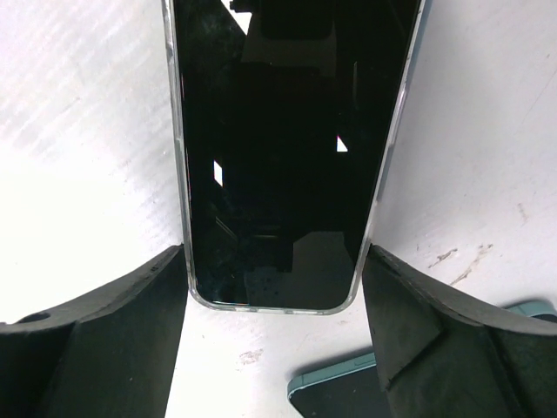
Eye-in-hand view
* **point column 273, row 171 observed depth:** 11.9 cm
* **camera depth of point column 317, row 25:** 9.6 cm
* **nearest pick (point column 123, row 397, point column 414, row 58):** point column 123, row 397
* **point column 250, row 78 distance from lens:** 10.3 cm
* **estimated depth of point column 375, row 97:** 10.6 cm
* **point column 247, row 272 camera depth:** 14.0 cm
